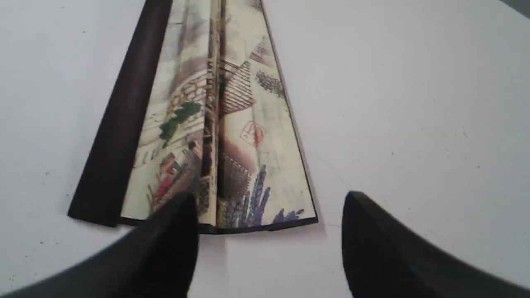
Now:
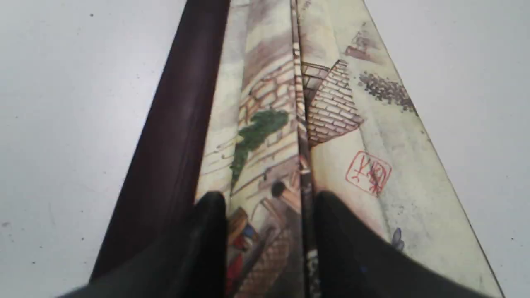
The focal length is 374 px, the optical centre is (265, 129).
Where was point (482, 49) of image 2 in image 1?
[358, 37]
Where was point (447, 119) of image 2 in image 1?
[329, 92]
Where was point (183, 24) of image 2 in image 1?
[135, 48]
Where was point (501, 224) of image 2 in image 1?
[367, 160]
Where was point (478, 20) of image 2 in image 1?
[356, 15]
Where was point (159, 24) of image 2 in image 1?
[119, 50]
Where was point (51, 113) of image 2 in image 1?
[54, 118]
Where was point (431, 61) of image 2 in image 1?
[317, 51]
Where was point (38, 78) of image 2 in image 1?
[43, 97]
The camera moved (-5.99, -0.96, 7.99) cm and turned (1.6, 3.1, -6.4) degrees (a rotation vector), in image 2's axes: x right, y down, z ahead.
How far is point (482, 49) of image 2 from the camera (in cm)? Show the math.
In image 1: (358, 37)
Lens distortion: small
Without the rotation = (358, 37) rotated by (-1.6, -3.1, 6.4) degrees = (345, 59)
Shift in x = 345 - 482 = -137 px
Pixels from centre = 345 - 265 = 80 px
Depth = (focal length * move right - pixels from centre * move ahead) / shift = (374 * (-5.99) - 80 * 7.99) / (-137) = (-2240.26 - 639.2) / (-137) = -2879.46 / (-137) = 21.0 cm
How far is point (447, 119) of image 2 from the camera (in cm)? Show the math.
In image 1: (329, 92)
Lens distortion: small
Without the rotation = (329, 92) rotated by (-1.6, -3.1, 6.4) degrees = (311, 109)
Shift in x = 311 - 447 = -136 px
Pixels from centre = 311 - 265 = 46 px
Depth = (focal length * move right - pixels from centre * move ahead) / shift = (374 * (-5.99) - 46 * 7.99) / (-136) = (-2240.26 - 367.54) / (-136) = -2607.8 / (-136) = 19.2 cm
